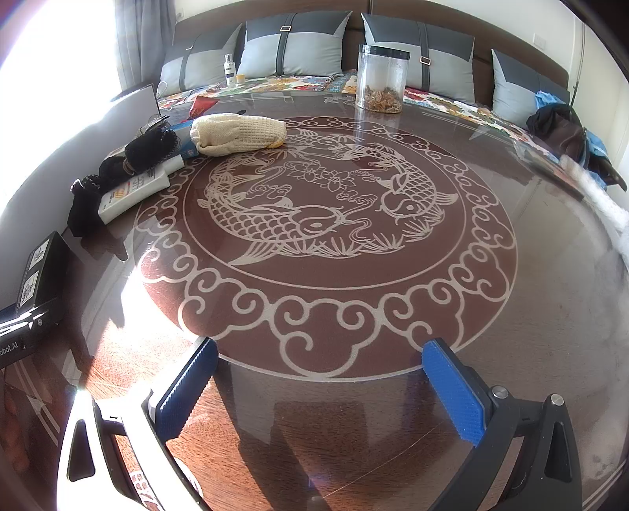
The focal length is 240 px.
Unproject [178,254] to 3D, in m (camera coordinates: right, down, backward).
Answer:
(-0.099, -0.011, -0.150)

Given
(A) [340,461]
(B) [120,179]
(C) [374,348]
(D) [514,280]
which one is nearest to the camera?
(A) [340,461]

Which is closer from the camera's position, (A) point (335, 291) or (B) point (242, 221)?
(A) point (335, 291)

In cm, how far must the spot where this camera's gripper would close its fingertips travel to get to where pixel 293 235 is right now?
6.8

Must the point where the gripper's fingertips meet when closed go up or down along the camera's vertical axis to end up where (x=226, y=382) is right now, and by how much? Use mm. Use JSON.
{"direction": "down", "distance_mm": 18}

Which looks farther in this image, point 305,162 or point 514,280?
point 305,162

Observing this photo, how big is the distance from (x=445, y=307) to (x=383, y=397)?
64mm

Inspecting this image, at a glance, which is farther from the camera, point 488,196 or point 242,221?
point 488,196

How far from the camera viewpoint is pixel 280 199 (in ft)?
0.597

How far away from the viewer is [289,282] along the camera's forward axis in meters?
0.137

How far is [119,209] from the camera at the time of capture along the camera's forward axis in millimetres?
171

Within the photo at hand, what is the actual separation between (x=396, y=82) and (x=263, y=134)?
0.252m

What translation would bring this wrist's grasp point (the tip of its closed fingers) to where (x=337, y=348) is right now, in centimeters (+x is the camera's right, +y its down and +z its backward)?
(0.8, 0.2, 1.5)

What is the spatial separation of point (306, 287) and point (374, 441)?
0.089m

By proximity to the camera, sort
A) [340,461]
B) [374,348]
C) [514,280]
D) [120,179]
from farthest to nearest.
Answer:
1. [120,179]
2. [514,280]
3. [374,348]
4. [340,461]

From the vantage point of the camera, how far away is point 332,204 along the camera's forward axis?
17.7 centimetres

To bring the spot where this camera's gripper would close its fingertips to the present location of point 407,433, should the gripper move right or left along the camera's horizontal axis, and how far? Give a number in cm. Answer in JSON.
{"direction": "right", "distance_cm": 4.0}

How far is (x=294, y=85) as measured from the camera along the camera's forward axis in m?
0.723

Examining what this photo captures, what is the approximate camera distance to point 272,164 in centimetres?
21.5

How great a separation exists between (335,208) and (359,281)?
0.065 metres

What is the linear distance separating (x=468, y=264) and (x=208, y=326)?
16.8 cm

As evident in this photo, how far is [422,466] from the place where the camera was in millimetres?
77

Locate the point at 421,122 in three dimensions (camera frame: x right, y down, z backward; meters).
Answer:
(0.164, -0.236, -0.312)

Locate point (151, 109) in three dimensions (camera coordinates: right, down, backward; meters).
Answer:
(-0.283, -0.272, -0.268)

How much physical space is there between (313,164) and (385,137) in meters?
0.118

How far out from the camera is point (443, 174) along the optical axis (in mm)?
213

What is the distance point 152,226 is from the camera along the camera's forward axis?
0.169 meters
